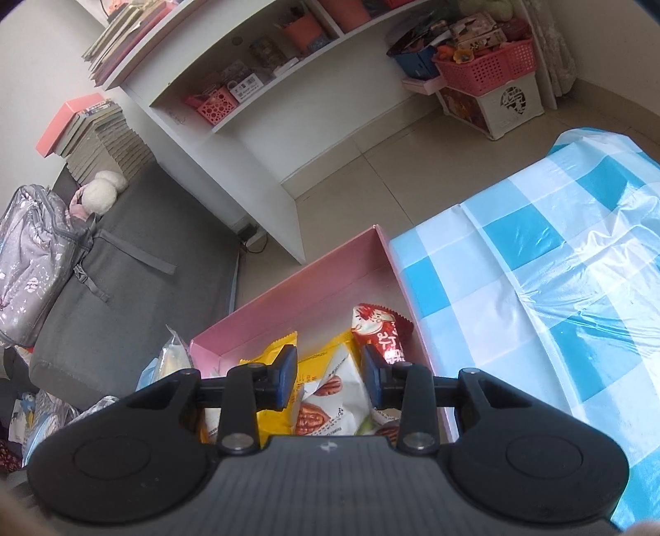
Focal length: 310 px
Prompt: I need to know: is pixel 357,28 over 1 meter from the camera?
A: Yes B: No
Response: B: No

Prompt: How far does pixel 581,175 lie from the point of view of this shot?
A: 0.10 meters B: 0.14 meters C: 0.20 meters
Response: C: 0.20 meters

Prompt: What distance separates pixel 451,132 from pixel 357,28?
A: 0.46 meters B: 0.96 meters
Response: A: 0.46 meters

Prompt: From the camera's point of view, which is nearer: pixel 426,85 or pixel 544,342?
A: pixel 544,342 B: pixel 426,85
Response: A: pixel 544,342

Prompt: From where the camera is, is pixel 451,132 the more distant one compared to pixel 158,287?
A: Yes B: No
Response: A: Yes

Prompt: What distance is pixel 207,111 from the camera at?
A: 0.07 meters B: 0.16 meters C: 0.35 meters D: 0.77 meters
Response: D: 0.77 meters

Prompt: how far apart pixel 158,287 and pixel 207,111
A: 2.58 meters B: 1.17 meters C: 0.53 meters D: 5.66 meters
Response: C: 0.53 meters

Prompt: how far is pixel 544,342 from pixel 581,175 in real life
A: 0.17 meters B: 0.33 meters
Response: A: 0.17 meters

